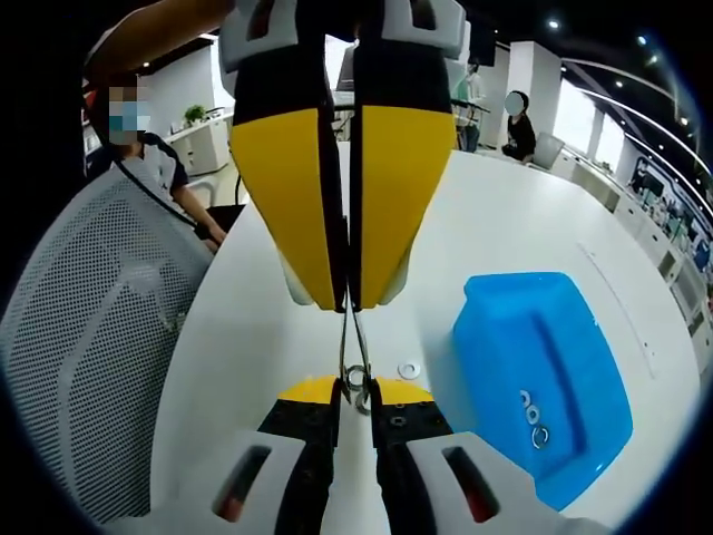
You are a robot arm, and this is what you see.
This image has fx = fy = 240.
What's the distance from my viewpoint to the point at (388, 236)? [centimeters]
5.0 centimetres.
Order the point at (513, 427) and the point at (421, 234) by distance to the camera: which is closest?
The point at (513, 427).
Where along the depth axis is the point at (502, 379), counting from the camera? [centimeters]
10.1 centimetres.
